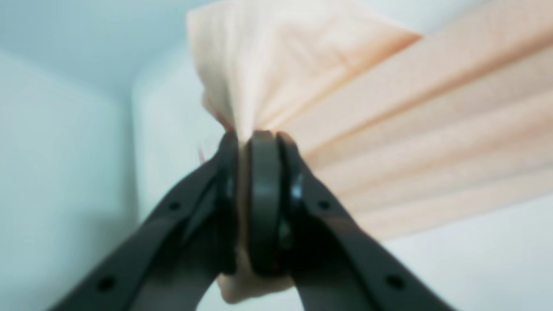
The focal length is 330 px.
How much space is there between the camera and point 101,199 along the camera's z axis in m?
0.582

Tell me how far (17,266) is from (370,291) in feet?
1.839

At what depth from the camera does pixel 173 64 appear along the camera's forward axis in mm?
669

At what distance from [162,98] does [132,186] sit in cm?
18.8

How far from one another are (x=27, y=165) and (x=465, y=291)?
613mm

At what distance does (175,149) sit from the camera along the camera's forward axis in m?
0.592

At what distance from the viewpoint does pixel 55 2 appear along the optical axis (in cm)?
51.2

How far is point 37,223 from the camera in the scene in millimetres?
485

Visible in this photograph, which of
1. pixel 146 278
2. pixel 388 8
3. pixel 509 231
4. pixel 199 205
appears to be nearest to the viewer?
pixel 146 278

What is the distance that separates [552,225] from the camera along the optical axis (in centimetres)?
27.7

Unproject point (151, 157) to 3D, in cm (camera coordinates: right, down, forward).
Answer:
(-24.3, 0.4, 62.8)

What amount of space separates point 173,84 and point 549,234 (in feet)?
1.986

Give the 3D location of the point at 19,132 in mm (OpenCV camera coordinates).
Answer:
(-421, -38, 518)

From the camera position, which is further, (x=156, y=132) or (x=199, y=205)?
(x=156, y=132)

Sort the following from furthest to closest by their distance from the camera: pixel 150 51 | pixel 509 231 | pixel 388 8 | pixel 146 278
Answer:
pixel 150 51 > pixel 388 8 > pixel 509 231 > pixel 146 278

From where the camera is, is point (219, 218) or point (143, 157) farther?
point (143, 157)

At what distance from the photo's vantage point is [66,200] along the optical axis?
0.533 metres

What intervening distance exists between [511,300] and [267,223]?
284mm

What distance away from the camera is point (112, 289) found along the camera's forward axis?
57mm

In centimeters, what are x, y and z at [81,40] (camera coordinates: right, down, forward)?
(-34.8, -20.6, 57.9)

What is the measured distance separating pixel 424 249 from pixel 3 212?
557mm

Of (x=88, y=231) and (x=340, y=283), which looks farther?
(x=88, y=231)

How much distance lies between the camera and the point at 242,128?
0.376 feet
